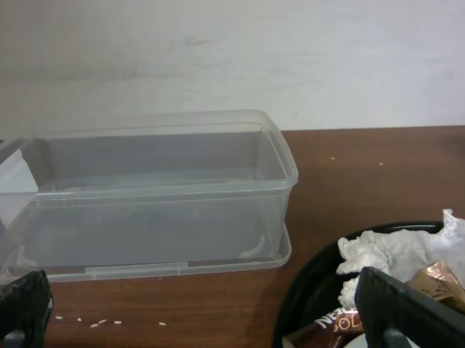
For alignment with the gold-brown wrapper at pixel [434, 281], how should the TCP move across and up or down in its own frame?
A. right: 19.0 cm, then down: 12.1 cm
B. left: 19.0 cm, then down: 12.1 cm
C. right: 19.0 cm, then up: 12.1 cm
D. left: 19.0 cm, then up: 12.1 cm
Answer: A. right: 19.0 cm, then down: 12.1 cm
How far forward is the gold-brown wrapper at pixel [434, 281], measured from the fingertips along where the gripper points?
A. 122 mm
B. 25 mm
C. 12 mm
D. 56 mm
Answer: A. 122 mm
